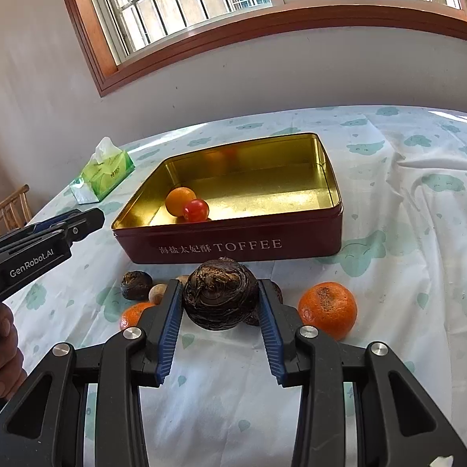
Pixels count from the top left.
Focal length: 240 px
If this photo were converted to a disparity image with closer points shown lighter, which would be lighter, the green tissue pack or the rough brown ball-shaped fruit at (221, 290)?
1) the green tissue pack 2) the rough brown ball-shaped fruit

2

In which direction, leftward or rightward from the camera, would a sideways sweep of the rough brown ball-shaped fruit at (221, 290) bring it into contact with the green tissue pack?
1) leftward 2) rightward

1

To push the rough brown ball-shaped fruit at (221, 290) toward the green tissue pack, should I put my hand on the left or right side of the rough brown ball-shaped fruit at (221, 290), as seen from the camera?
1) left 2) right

2

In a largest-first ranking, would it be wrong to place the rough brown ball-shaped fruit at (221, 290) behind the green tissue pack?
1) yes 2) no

2

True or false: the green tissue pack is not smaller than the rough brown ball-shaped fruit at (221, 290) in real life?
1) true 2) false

1

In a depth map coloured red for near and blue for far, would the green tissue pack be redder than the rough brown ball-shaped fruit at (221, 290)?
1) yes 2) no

2

